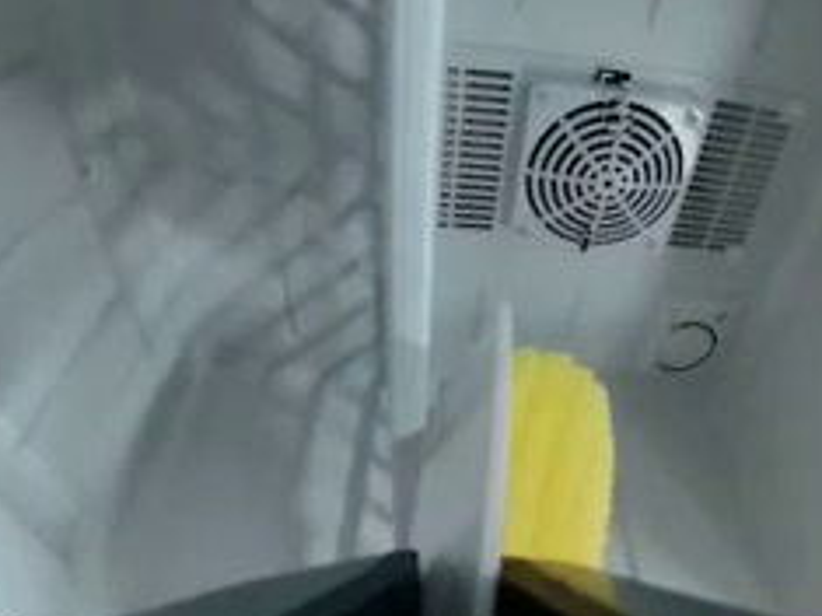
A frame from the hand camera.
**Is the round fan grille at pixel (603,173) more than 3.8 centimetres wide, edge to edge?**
yep

